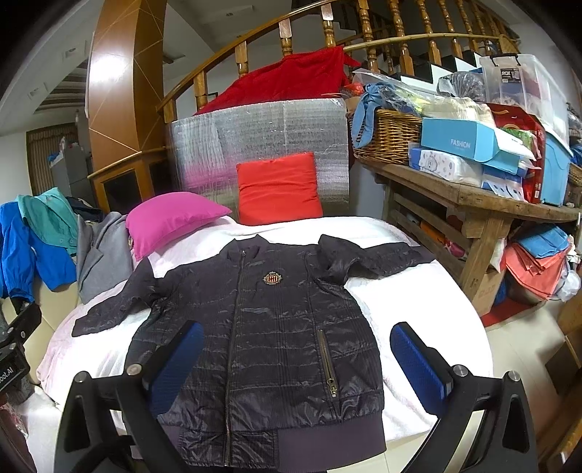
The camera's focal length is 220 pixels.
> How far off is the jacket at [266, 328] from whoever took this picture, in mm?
Close to 409 millimeters.
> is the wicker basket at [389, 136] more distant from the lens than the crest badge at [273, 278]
yes
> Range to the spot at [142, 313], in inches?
Somewhere near 18.9 inches.
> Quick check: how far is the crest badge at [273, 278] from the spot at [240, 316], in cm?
The distance is about 14.8 centimeters.
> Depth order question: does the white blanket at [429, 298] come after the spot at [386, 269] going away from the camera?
no
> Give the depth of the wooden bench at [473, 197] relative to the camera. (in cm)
About 40.9 centimeters.
